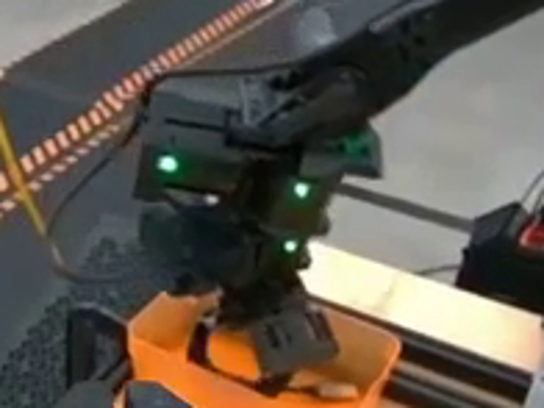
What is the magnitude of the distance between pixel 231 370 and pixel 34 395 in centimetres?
47.2

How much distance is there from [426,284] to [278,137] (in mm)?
403

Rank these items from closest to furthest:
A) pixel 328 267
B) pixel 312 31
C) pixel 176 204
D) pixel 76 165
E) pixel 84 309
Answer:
pixel 312 31 < pixel 176 204 < pixel 84 309 < pixel 328 267 < pixel 76 165

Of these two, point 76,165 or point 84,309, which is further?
point 76,165

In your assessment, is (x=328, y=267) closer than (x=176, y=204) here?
No

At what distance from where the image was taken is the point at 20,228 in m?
2.329

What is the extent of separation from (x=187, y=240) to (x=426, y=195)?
221.9cm

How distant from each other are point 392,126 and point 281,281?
2.518m

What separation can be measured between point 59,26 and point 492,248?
89.13 inches

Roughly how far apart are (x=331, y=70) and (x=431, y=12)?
0.197ft

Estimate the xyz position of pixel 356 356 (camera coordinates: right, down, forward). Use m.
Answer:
(0.062, 0.120, 0.736)

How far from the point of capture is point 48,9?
3674 mm

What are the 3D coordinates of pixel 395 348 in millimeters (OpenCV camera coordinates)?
(89, 111, 723)

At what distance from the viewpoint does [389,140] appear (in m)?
3.045

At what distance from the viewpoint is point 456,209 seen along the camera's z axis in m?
2.722

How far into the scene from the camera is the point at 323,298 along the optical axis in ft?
2.853

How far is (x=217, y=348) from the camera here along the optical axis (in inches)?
27.60

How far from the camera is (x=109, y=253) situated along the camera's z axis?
135.0cm

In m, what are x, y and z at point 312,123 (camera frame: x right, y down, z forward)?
(0.020, -0.046, 0.546)

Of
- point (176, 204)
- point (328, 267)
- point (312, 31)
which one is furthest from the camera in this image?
point (328, 267)

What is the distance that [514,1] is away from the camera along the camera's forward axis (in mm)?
542

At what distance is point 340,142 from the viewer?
57.1 centimetres
